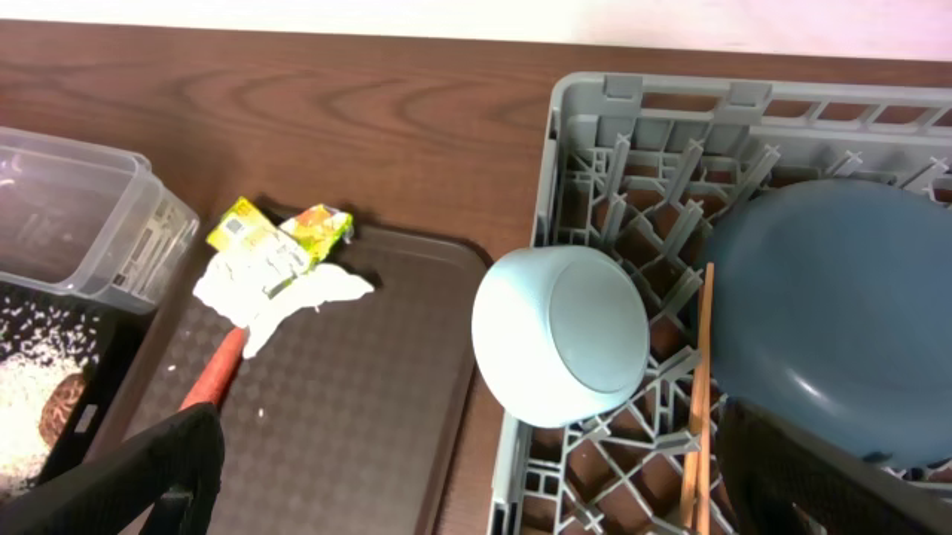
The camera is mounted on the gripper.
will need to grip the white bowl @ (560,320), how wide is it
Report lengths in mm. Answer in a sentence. The estimated width of the white bowl @ (560,320) is 110 millimetres.
